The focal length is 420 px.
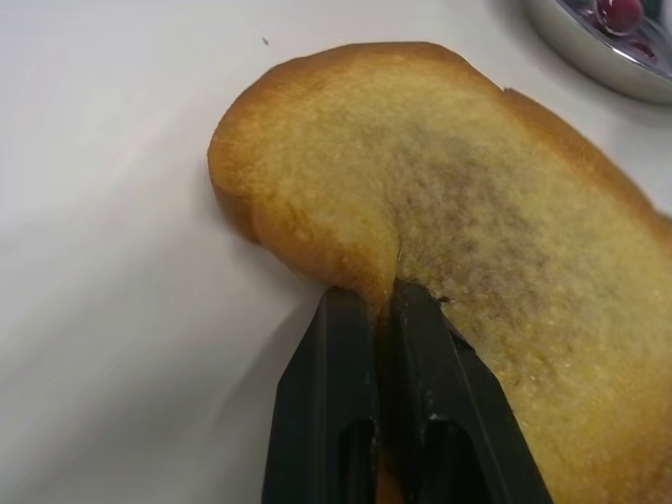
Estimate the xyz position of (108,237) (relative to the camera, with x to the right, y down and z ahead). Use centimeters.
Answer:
(-5.5, -0.5, 10.0)

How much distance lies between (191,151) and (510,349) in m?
0.10

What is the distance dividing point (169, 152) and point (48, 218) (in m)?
0.03

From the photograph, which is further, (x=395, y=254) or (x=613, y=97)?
(x=613, y=97)

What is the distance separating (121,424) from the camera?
8.3 cm

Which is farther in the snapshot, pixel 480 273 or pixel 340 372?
pixel 480 273

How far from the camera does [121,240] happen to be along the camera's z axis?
3.93 inches

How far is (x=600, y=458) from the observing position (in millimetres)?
86

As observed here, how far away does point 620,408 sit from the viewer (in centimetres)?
9.1

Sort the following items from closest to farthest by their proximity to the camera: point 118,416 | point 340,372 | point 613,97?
1. point 340,372
2. point 118,416
3. point 613,97

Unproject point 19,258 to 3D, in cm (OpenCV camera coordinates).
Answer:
(-7.1, 0.0, 9.3)

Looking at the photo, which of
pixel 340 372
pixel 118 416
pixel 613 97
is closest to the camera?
pixel 340 372

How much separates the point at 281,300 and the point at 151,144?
0.187ft

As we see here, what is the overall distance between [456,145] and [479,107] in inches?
0.74

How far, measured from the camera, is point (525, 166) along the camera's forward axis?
0.12 metres

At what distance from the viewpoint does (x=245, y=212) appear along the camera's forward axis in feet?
0.31

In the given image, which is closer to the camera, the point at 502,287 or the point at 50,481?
the point at 50,481

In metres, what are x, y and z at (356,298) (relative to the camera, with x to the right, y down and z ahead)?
(0.004, 0.008, 0.082)

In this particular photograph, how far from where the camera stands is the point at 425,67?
12.7cm

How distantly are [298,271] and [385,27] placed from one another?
12.9 cm

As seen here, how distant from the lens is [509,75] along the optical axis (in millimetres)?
181

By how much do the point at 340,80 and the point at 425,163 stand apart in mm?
34

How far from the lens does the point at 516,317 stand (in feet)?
0.32
